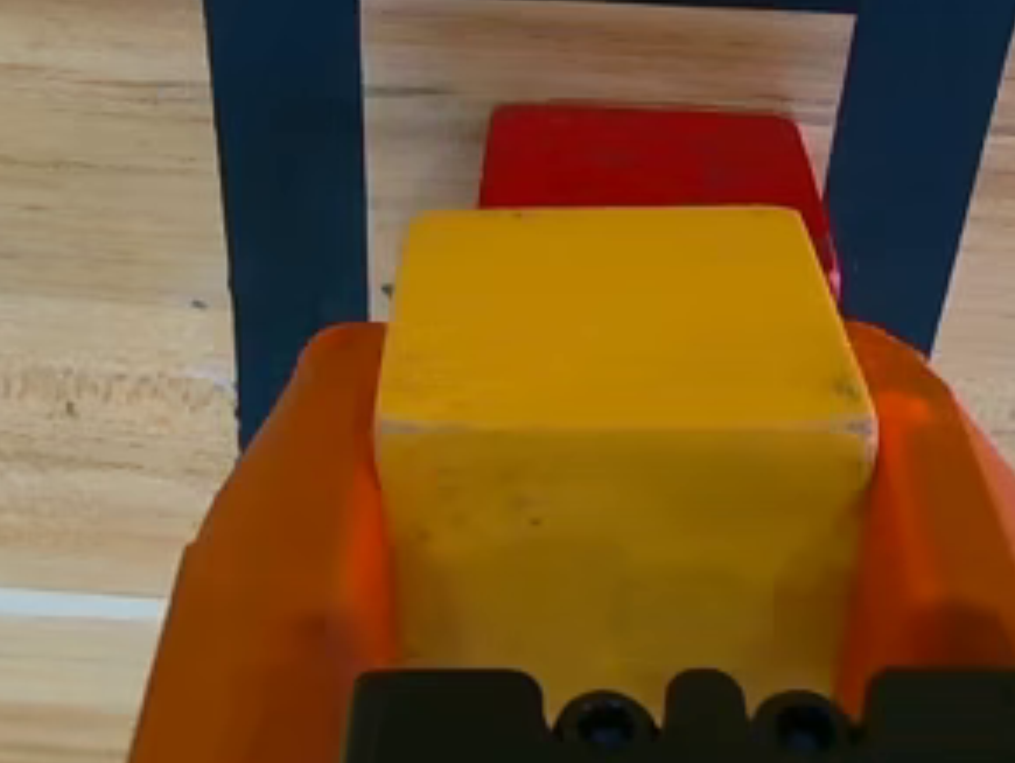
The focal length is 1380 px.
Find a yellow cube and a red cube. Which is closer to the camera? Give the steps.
Yellow cube: at (621, 418), depth ≈ 11.6 cm
Red cube: at (649, 159), depth ≈ 17.0 cm
Compare the depths: 11.6 < 17.0
Closer to the camera: yellow cube
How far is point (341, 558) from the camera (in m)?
0.107
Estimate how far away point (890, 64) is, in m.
0.175
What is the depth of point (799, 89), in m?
0.177
